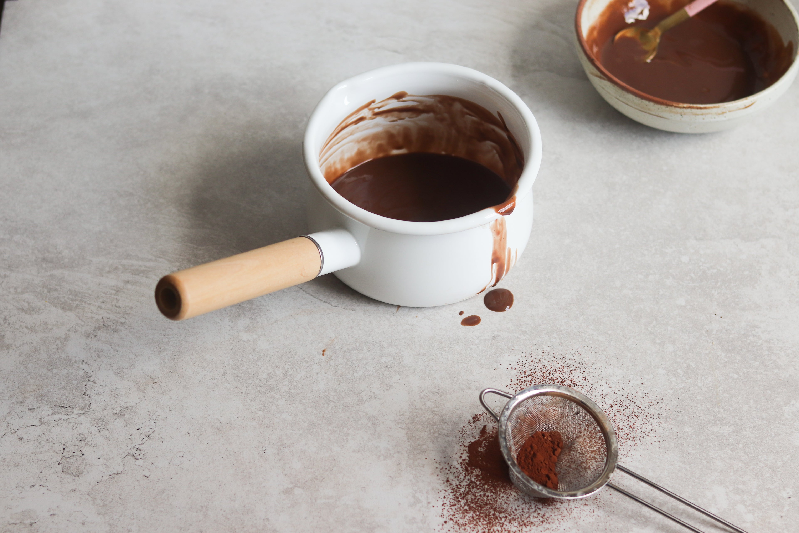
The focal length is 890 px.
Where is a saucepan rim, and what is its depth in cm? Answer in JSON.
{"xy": [411, 225], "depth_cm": 50.3}
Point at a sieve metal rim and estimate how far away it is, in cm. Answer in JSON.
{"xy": [574, 399], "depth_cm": 51.9}
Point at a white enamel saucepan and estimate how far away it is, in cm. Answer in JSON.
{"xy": [376, 236], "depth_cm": 51.5}
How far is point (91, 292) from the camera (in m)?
0.59
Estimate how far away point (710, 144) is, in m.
0.68
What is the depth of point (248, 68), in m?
0.72
